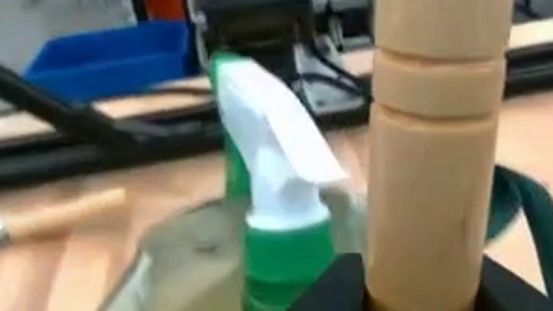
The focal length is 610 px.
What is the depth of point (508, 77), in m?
0.583
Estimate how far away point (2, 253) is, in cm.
44.8
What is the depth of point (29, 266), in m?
0.432
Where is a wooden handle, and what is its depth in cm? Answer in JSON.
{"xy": [430, 115], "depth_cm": 7.3}
